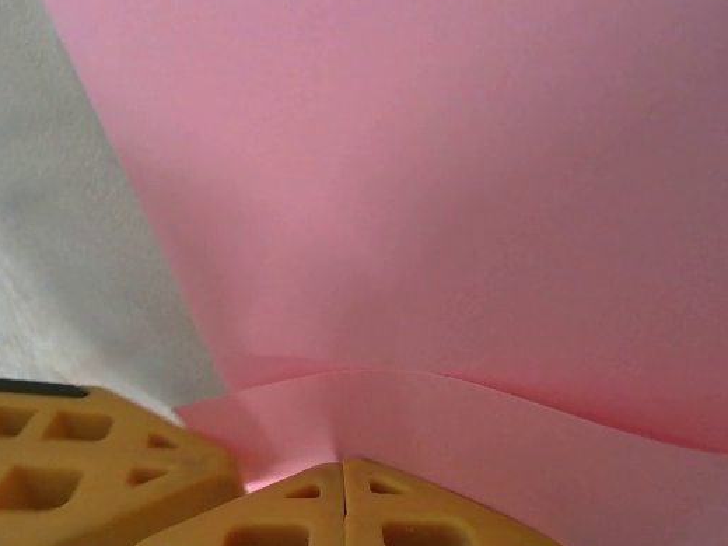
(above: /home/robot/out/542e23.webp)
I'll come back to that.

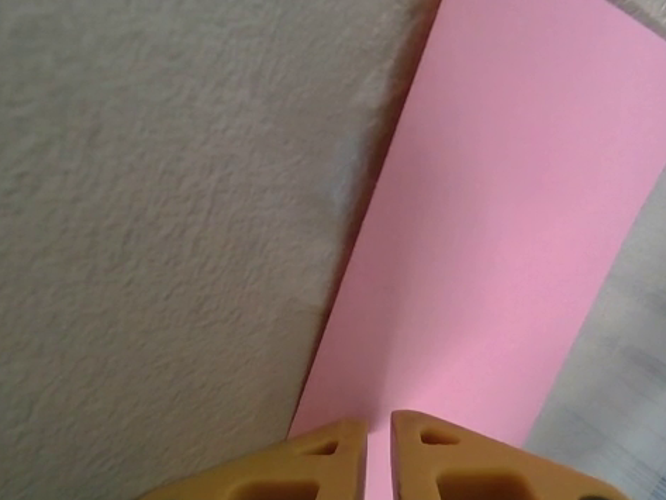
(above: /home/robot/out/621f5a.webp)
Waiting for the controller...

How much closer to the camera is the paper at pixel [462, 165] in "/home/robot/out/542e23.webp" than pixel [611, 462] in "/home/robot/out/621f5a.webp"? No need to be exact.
0.24 meters
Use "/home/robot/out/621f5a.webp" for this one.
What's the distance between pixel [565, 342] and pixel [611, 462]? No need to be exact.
0.20 meters
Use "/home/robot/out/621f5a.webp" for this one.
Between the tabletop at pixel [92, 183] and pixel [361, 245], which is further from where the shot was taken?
pixel [361, 245]
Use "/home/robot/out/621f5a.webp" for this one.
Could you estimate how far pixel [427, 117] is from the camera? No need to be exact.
0.07 meters
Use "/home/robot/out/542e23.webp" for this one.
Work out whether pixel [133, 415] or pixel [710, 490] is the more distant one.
pixel [133, 415]
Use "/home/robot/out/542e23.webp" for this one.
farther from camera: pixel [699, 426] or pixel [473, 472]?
pixel [473, 472]
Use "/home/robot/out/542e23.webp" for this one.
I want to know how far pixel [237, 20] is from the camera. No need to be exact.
0.06 meters
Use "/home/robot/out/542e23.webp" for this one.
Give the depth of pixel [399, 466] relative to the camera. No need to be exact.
0.08 meters
